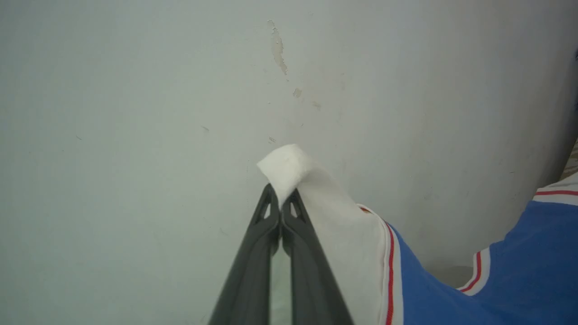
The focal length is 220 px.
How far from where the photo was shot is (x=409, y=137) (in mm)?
513

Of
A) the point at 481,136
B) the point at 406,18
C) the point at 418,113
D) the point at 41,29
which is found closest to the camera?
the point at 41,29

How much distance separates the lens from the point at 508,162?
0.601m

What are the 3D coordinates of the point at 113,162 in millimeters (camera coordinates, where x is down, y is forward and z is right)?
(10, 360, -284)

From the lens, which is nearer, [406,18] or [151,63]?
[151,63]

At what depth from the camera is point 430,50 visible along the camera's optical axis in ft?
1.550

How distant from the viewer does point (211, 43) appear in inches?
14.09

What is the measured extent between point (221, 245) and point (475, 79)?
683 mm

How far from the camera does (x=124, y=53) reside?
1.073 ft

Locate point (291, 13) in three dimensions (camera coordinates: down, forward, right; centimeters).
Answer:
(-24.8, 38.3, 0.8)

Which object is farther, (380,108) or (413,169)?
(413,169)

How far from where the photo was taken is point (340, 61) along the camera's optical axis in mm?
428

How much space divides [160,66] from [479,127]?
717mm

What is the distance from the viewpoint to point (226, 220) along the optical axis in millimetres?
440

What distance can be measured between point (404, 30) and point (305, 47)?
217mm

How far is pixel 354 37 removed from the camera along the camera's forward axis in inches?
16.62

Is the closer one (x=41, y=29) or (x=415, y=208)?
(x=41, y=29)

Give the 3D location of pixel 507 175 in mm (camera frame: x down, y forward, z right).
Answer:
(55, 615, 633)

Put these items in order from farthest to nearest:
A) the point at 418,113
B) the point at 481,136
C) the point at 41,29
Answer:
the point at 481,136
the point at 418,113
the point at 41,29

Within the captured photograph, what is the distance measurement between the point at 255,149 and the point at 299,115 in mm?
108

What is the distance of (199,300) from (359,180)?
0.425 metres

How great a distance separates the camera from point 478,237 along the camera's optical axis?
0.664 metres

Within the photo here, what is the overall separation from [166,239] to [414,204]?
574mm
